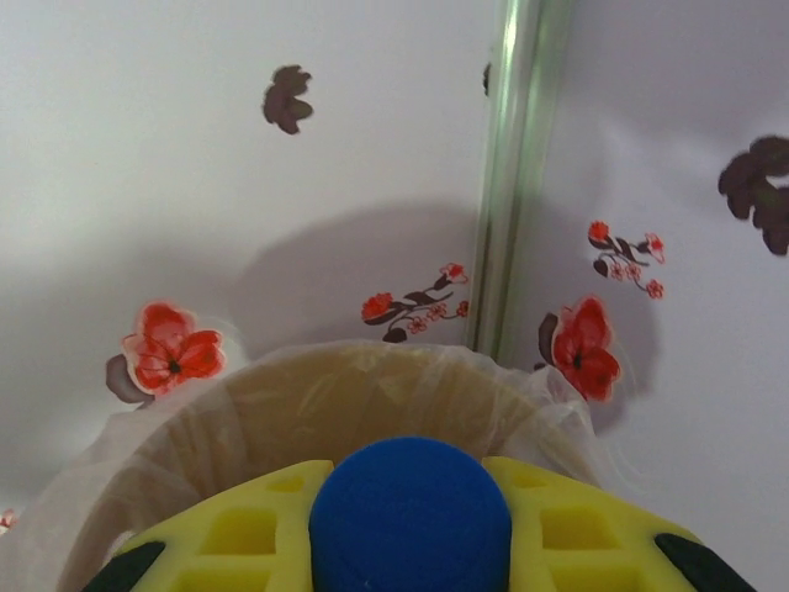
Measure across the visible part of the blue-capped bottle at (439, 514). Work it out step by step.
Real span ≈ 2.9 cm
Opposite edges: (311, 514), (509, 514)
Apparent span = 509 - 311 = 198 px
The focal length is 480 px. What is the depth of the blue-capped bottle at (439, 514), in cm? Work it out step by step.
Distance from the camera = focal length × real span / apparent span = 480 × 2.9 / 198 = 7.0 cm
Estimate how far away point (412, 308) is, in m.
0.443
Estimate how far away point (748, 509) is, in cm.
27.7
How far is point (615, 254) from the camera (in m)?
0.327
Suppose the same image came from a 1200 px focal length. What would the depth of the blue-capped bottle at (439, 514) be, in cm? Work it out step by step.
Distance from the camera = focal length × real span / apparent span = 1200 × 2.9 / 198 = 17.6 cm
